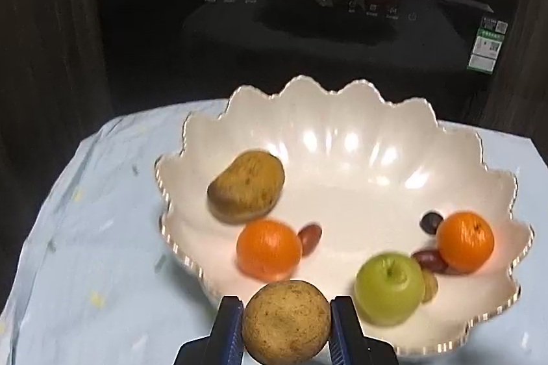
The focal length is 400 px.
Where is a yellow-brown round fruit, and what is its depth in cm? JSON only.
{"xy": [288, 314], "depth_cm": 10.6}
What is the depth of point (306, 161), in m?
0.377
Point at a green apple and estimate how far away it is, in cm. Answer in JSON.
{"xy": [389, 282], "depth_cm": 24.6}
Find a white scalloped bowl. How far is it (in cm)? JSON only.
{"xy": [367, 165], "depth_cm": 38.1}
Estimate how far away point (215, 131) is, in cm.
33.7
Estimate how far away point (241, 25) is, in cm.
50.5
